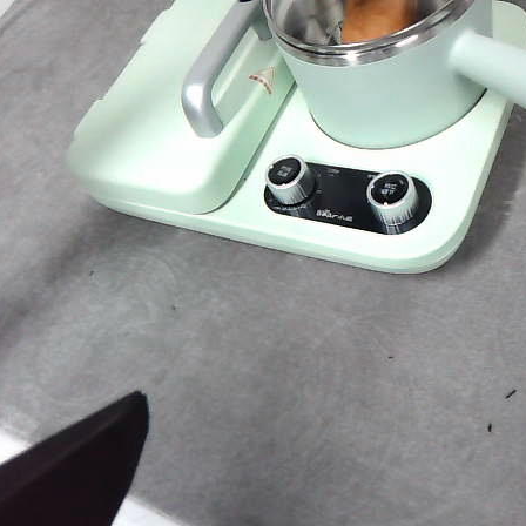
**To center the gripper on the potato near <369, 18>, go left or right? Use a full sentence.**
To center on the potato near <369, 18>, the arm must translate right.

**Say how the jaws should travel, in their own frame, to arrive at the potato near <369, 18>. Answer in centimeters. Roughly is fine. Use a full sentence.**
In the gripper's frame, the offset from the fingertips to the potato near <369, 18> is 2 centimeters to the right, 11 centimeters up and 30 centimeters forward.

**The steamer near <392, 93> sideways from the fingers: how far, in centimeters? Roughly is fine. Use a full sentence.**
To line the gripper up with the steamer near <392, 93>, it needs to move 3 centimeters to the right.

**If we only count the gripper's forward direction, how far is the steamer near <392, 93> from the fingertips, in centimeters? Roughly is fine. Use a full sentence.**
Measured along the approach axis, the fingertips are short of the steamer near <392, 93> by 28 centimeters.

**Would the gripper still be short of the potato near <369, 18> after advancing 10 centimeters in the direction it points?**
Yes

